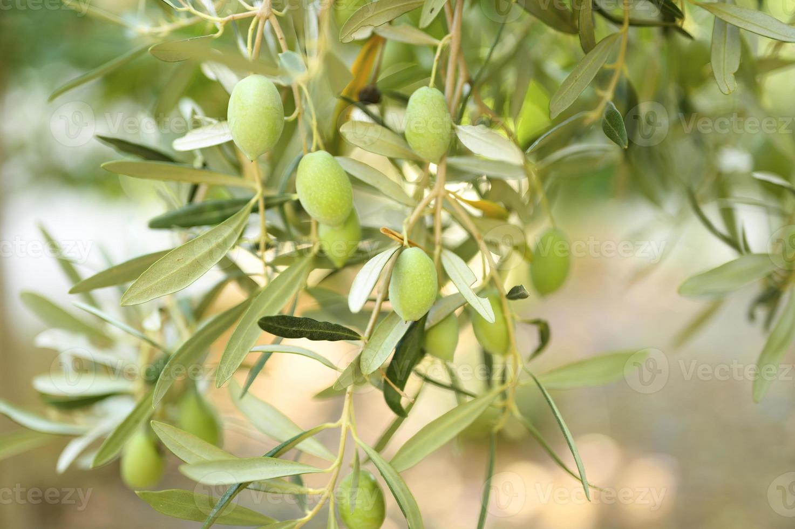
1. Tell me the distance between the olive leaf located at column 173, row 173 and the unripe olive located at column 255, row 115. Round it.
5 cm
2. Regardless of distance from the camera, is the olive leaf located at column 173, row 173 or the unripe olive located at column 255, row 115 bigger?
the olive leaf
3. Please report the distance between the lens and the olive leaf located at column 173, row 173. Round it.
26 cm
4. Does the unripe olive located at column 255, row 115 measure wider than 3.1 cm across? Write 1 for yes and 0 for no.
0
